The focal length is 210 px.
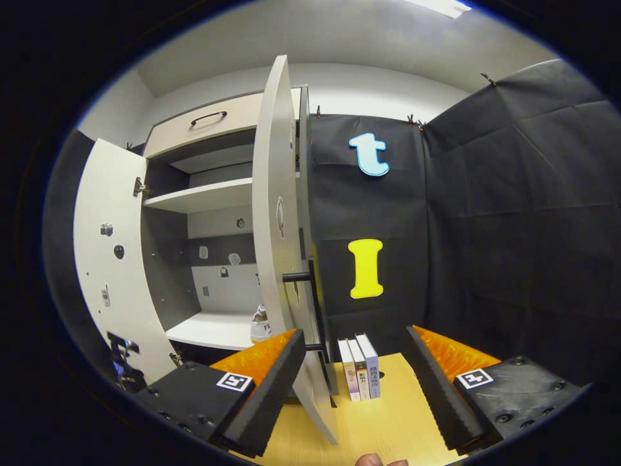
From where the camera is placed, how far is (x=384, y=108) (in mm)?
1064

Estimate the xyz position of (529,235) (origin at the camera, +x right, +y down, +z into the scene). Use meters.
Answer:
(0.695, 0.004, 0.387)

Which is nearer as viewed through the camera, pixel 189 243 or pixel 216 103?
pixel 216 103

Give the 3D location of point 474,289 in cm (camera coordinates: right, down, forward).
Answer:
(67.1, 27.3, 63.7)

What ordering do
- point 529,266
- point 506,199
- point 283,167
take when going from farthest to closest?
point 506,199, point 529,266, point 283,167

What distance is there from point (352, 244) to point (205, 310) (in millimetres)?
754

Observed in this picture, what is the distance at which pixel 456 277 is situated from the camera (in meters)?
0.758

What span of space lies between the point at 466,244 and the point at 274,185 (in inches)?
34.21

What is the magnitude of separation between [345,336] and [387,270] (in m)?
0.454

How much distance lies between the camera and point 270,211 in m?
0.188

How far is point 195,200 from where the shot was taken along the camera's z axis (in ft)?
1.834

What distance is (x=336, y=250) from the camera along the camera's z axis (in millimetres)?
973

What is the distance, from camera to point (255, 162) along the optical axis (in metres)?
0.182

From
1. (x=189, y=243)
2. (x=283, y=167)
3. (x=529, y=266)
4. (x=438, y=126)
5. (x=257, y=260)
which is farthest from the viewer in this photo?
(x=438, y=126)

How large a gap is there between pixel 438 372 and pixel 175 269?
79.5 cm

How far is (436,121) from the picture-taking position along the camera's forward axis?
855 mm

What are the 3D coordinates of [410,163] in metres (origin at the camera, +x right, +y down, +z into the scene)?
(0.539, -0.451, 1.002)

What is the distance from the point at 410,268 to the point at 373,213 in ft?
1.256

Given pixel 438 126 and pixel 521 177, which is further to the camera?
pixel 438 126

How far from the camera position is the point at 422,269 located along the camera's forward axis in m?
0.963

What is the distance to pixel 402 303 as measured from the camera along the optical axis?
95.8 cm

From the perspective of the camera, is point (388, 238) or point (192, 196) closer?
point (192, 196)

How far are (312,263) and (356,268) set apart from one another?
818 millimetres
